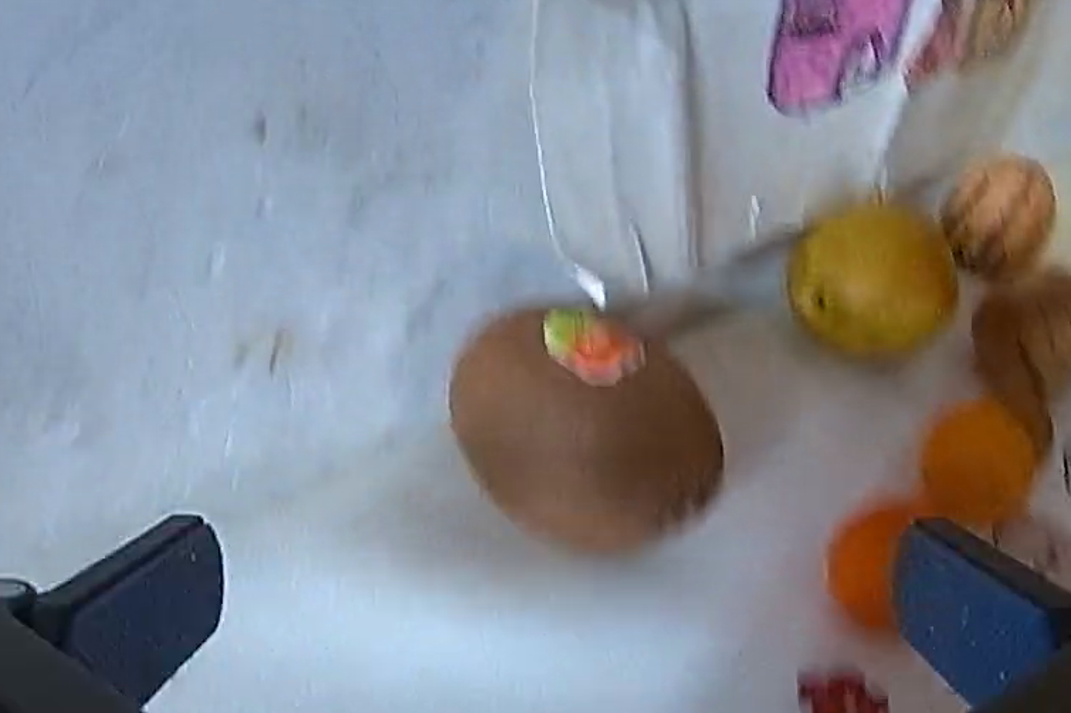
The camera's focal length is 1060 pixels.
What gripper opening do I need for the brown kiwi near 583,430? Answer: 5.1 centimeters
